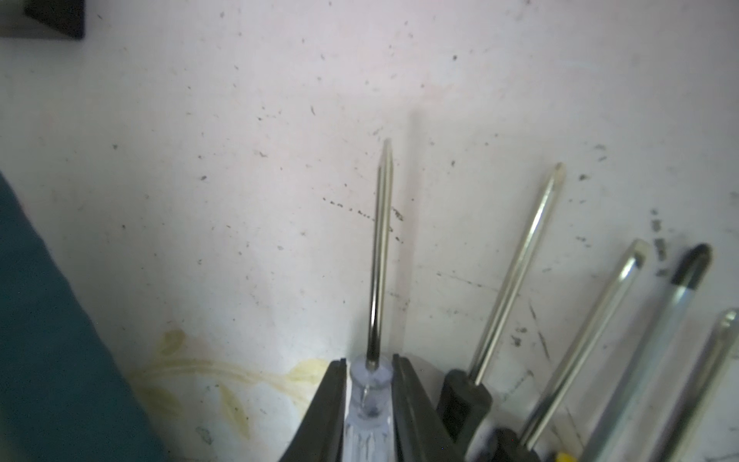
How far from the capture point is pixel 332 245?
103 millimetres

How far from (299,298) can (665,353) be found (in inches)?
4.97

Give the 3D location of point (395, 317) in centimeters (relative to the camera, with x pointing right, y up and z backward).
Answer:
(1.1, -3.2, -10.0)

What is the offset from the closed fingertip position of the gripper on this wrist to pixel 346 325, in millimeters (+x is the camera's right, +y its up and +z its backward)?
(-8, 14, -10)

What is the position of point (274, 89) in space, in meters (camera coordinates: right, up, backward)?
(-0.036, 0.052, -0.103)

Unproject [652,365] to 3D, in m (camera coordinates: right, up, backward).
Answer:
(0.092, -0.041, -0.083)

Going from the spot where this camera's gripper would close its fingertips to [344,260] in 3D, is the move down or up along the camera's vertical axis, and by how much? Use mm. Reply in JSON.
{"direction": "up", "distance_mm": 39}

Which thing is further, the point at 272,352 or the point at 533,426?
the point at 272,352

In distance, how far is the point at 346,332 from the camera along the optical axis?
10.5 centimetres

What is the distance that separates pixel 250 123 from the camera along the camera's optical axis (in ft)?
0.351

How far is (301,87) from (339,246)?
0.060 meters

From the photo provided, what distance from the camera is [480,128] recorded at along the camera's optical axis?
0.290 feet

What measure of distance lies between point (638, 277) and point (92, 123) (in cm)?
23.3

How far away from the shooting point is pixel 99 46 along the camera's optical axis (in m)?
0.121

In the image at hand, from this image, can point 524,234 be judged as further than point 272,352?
No

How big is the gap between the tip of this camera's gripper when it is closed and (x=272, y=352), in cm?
4.5

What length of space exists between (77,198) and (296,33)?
137 millimetres

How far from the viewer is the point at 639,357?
0.273 feet

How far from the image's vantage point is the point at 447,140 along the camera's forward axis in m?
0.091

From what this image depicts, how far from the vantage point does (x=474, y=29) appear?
0.086 metres

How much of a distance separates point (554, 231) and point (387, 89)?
0.073 metres

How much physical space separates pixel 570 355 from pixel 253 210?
5.07 inches

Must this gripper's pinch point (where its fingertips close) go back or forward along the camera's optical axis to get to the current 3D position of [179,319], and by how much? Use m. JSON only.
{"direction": "forward", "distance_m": 0.028}

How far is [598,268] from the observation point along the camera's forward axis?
84 millimetres

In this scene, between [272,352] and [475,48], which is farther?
[272,352]
